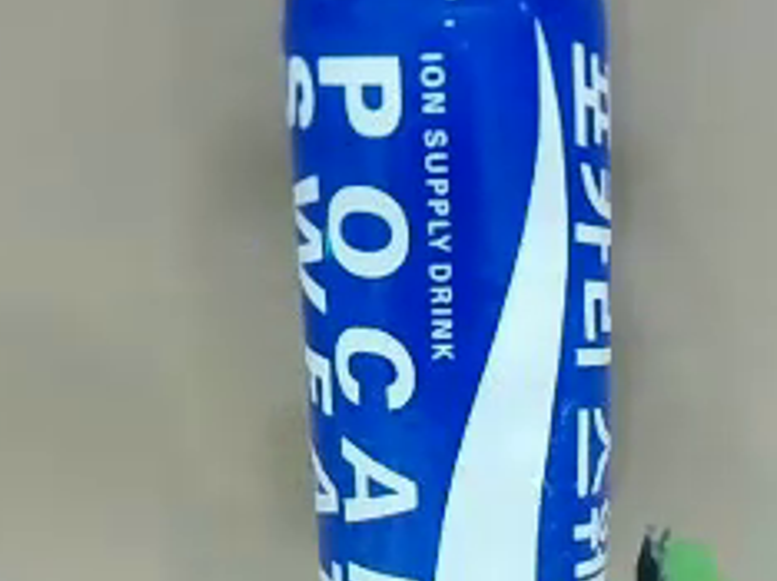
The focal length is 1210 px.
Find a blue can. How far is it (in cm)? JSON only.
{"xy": [446, 84], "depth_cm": 17.0}
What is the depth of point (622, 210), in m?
0.225
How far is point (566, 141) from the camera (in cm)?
17.4
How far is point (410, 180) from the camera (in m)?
0.175
